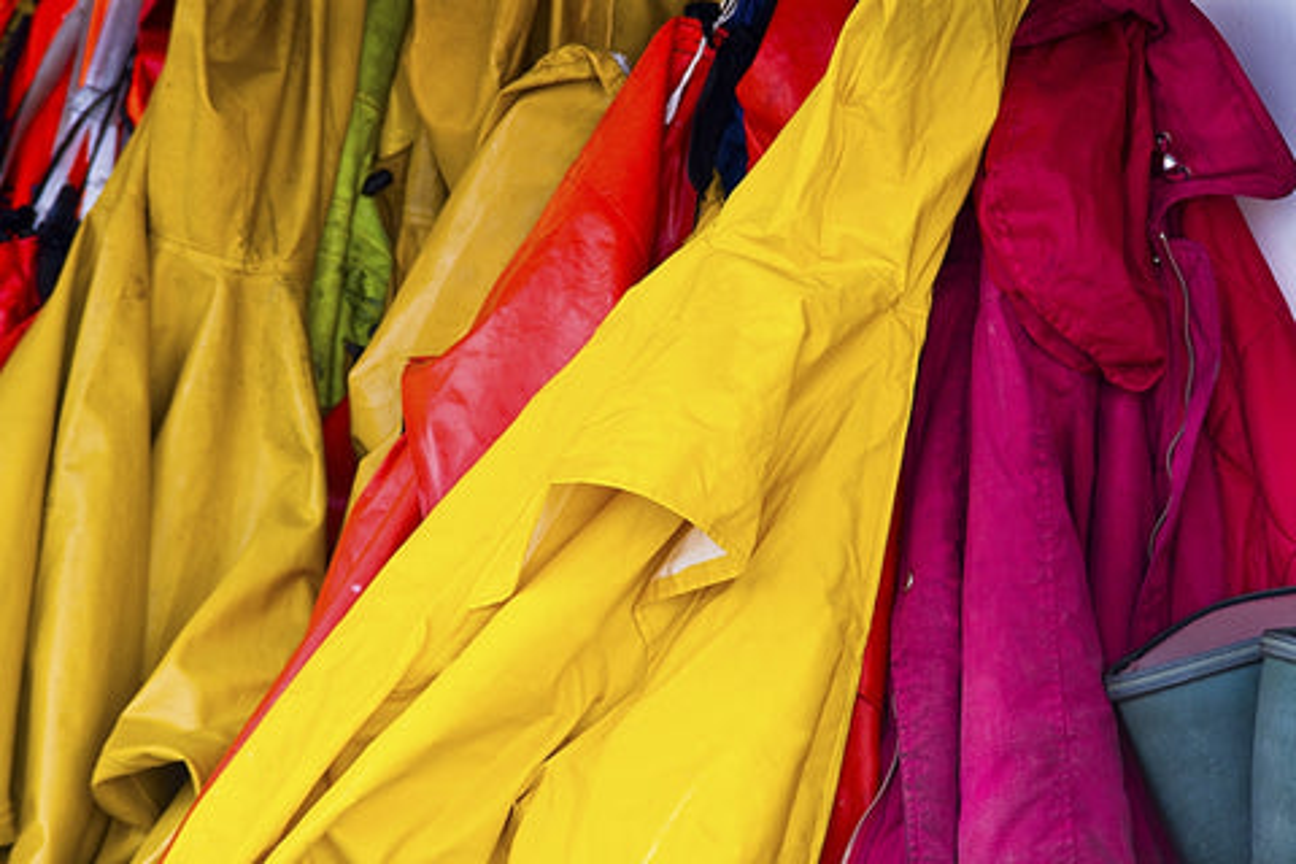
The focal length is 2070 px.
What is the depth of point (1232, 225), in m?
1.685
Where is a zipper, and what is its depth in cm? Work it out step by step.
Location: (1186, 384)
Opposite edges: (1148, 560), (1165, 233)
Apparent size = √((1165 − 1148)² + (560 − 233)²) = 327 px
Physical size ≈ 25.7 cm
Depth = focal length × physical size ÷ apparent size = 2070 × 25.7 ÷ 327 = 162.7 cm
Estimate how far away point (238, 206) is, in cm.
188.7
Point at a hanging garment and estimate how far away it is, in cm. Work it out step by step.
Location: (527, 317)
Opposite edges: (236, 743), (706, 52)
Apparent size = √((706 − 236)² + (743 − 52)²) = 836 px
Physical size ≈ 69.2 cm
Depth = focal length × physical size ÷ apparent size = 2070 × 69.2 ÷ 836 = 171.3 cm
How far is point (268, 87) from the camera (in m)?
1.932
